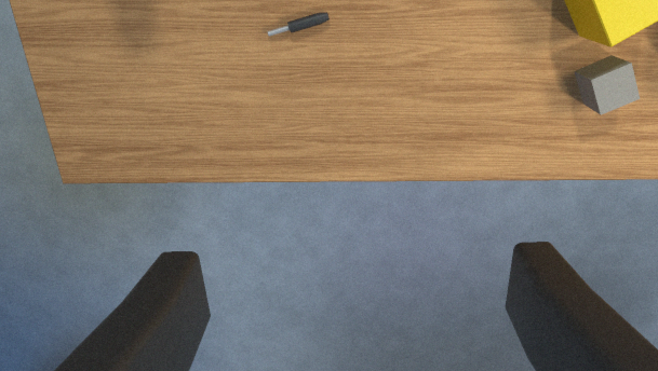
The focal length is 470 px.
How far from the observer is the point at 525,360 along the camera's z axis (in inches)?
59.47

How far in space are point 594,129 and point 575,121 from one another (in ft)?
0.066

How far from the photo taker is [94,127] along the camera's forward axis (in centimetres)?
42.0

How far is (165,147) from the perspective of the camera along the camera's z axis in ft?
1.393

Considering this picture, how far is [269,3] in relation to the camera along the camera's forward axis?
36.6 cm

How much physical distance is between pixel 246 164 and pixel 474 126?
204 mm

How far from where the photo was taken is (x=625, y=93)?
1.145 feet

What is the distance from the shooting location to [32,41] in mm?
390

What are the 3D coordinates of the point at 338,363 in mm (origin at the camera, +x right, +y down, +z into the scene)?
(35, 580, 1552)

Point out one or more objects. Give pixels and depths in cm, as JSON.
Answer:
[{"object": "plug", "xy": [301, 23], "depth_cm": 36.2}]

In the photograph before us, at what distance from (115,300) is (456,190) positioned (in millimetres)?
1064

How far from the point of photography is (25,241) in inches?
55.06

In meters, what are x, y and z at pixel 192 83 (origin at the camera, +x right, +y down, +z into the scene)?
(-0.112, -0.085, 0.398)

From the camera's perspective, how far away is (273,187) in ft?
4.203
